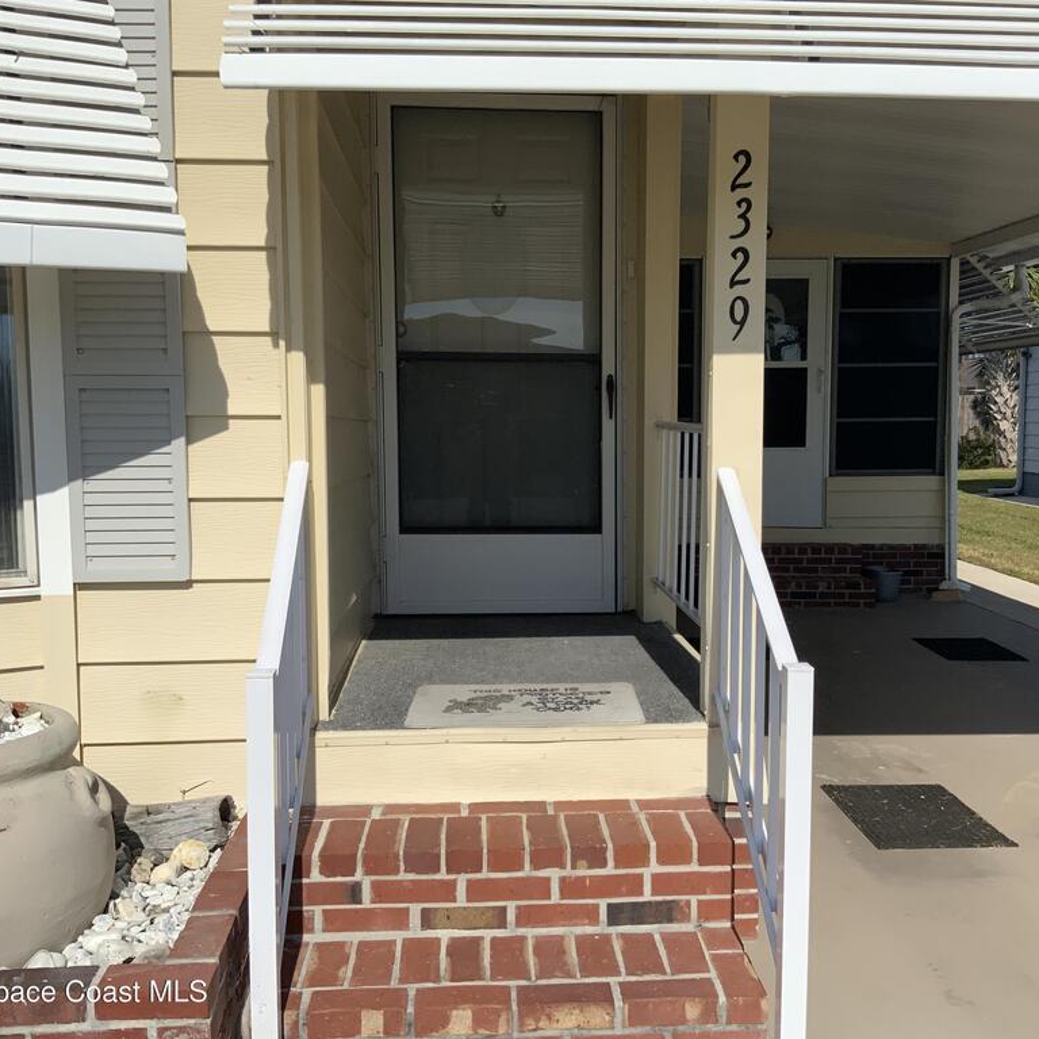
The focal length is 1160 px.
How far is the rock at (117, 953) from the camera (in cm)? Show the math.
Opposite edges: (94, 954), (135, 954)
Physical size ~ 7.8 cm
Size in pixels = 135 - 94 = 41 px
Distance from the camera = focal length * physical size / size in pixels = 1160 * 7.8 / 41 = 220.7 cm
